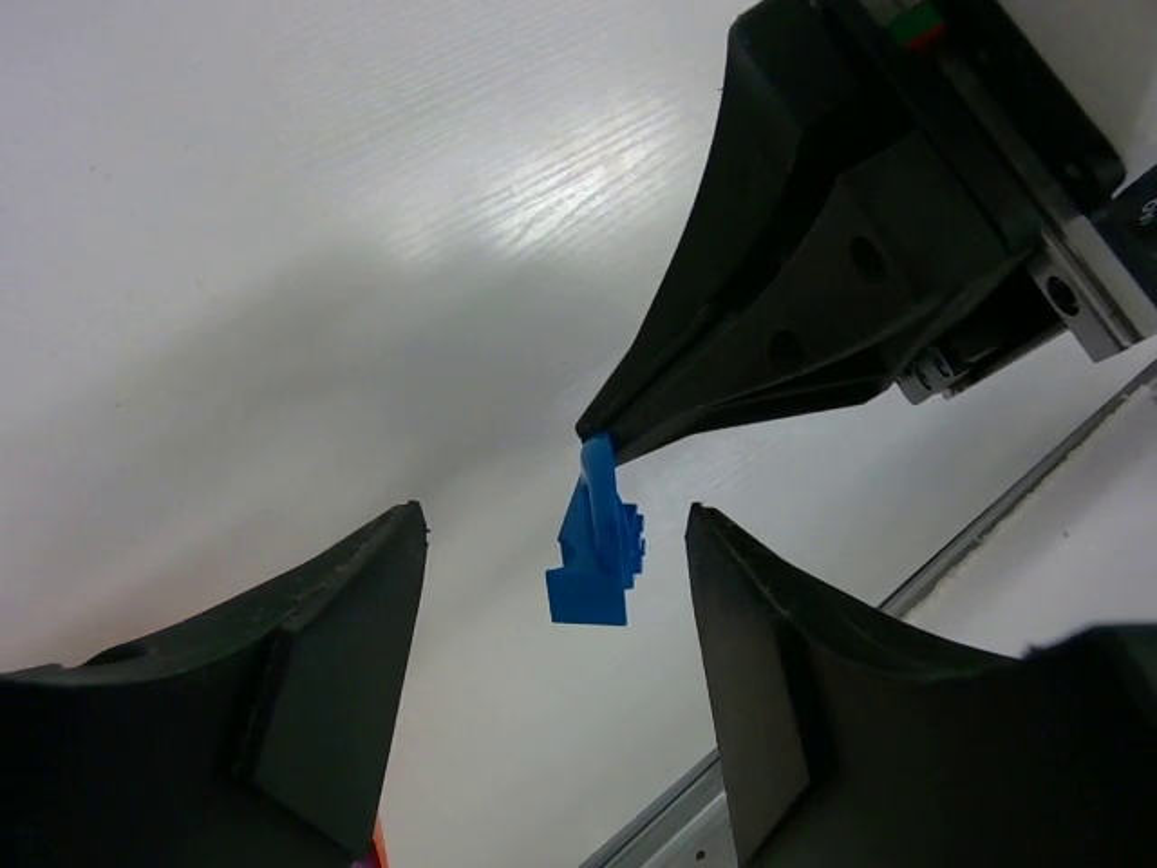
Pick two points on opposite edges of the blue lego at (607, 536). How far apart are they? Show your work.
Physical size ≈ 2.1 cm
Opposite edges: (563, 524), (644, 546)
Apparent size = √((644 − 563)² + (546 − 524)²) = 84 px
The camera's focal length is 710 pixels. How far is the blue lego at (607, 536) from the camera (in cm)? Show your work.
Distance = focal length × physical size ÷ apparent size = 710 × 2.1 ÷ 84 = 17.8 cm
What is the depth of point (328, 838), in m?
0.094
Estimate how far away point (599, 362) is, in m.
0.357
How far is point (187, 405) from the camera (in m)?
0.293
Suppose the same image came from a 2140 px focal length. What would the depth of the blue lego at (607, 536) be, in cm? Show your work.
Distance = focal length × physical size ÷ apparent size = 2140 × 2.1 ÷ 84 = 53.5 cm
